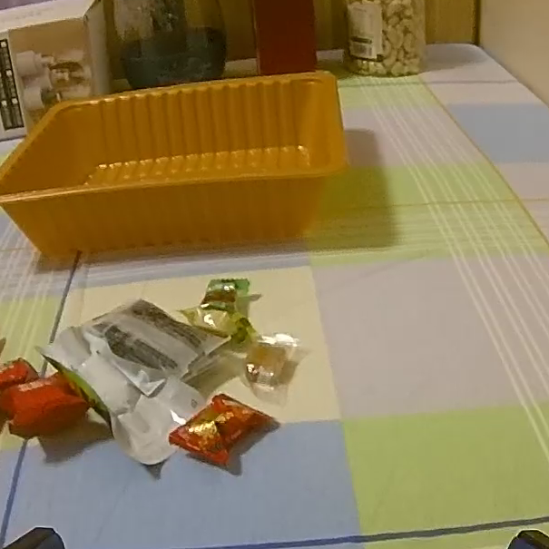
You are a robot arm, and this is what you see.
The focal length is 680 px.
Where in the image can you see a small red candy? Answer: 222,427
